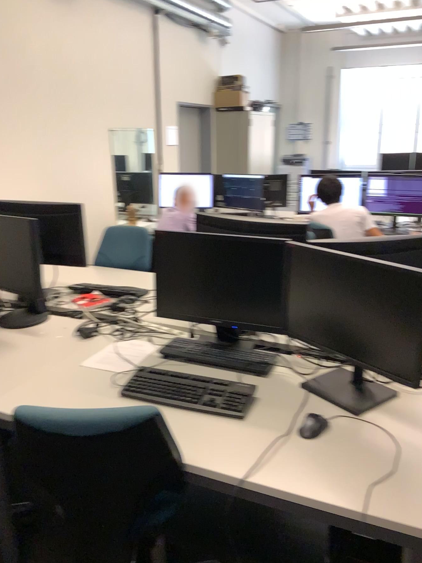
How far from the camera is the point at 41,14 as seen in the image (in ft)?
12.4

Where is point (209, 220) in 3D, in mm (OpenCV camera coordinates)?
(-9, -286, 2351)

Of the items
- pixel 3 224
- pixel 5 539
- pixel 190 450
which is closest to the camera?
pixel 190 450

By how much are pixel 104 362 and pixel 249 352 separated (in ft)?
1.92

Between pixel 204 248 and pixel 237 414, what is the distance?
2.25 feet

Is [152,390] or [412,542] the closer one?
[412,542]

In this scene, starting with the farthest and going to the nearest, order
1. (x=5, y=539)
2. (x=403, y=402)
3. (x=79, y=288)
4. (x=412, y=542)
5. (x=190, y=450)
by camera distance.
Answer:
(x=79, y=288), (x=5, y=539), (x=403, y=402), (x=190, y=450), (x=412, y=542)

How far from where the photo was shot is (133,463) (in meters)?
1.23

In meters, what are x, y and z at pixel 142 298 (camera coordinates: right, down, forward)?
(-0.38, 0.09, 2.79)

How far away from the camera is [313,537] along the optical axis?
6.65ft

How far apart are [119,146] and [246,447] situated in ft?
13.1

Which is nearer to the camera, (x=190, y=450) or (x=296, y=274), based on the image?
(x=190, y=450)

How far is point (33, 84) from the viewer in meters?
3.79

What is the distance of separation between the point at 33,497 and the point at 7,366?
0.65 metres

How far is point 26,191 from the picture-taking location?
386 centimetres

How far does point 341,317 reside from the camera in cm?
171

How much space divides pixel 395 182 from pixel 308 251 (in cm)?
304

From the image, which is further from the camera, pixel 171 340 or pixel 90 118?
pixel 90 118

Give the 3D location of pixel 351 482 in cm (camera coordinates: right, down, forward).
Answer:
(36, 52, 131)

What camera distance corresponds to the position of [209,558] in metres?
1.86

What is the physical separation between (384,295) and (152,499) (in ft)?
3.04

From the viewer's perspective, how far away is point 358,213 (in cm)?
409

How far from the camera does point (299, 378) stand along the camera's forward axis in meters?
1.87
